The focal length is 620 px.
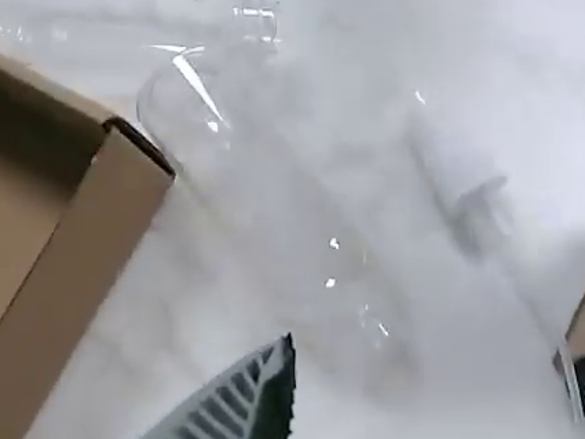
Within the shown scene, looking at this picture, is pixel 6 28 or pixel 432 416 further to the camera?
pixel 6 28

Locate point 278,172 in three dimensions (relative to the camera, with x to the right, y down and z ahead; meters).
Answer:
(-0.005, -0.017, 0.231)

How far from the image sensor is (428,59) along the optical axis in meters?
0.236

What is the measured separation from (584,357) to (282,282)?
103 millimetres

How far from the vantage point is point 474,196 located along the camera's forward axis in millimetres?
216

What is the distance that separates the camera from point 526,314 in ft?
0.659

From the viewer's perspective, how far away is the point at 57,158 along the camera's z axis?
24.2 cm

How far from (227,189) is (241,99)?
3.6 cm

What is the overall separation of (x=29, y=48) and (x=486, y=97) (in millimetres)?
180

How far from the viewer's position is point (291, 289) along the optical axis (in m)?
0.216

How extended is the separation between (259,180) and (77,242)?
0.069 metres

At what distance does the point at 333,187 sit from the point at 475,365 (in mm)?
79

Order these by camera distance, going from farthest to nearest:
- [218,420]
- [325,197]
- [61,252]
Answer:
[325,197] > [61,252] > [218,420]

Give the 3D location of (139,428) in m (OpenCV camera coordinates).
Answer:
(-0.051, 0.070, 0.209)

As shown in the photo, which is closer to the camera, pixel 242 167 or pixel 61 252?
pixel 61 252

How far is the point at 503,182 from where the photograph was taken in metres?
0.216

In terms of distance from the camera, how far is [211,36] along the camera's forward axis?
0.253 meters

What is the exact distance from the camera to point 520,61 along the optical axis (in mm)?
230

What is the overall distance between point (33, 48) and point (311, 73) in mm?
112

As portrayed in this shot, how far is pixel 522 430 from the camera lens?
19.0cm

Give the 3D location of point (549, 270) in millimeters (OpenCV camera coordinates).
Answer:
(87, 17, 204)

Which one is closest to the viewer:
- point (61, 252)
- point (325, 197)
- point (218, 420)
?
point (218, 420)
